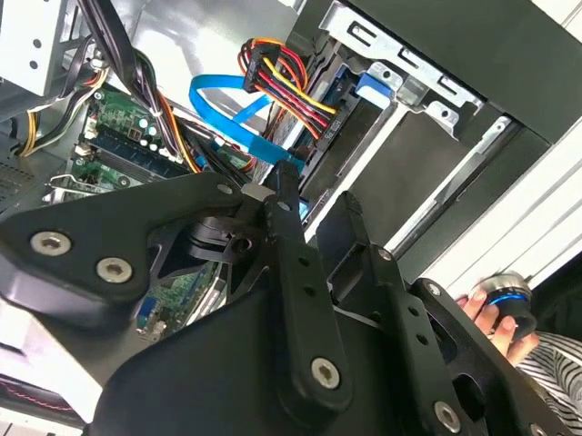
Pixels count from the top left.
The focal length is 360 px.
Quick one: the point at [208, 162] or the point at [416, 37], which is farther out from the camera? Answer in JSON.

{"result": "point at [208, 162]"}

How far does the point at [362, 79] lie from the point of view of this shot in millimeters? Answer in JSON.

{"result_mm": 168}

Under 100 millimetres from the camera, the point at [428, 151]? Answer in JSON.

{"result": false}

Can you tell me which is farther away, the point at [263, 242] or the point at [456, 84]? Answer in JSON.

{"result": "point at [456, 84]"}

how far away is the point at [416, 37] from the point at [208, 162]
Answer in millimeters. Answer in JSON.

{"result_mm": 186}

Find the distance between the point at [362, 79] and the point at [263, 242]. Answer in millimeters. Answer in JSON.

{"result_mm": 102}

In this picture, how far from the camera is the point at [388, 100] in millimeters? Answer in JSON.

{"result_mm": 168}

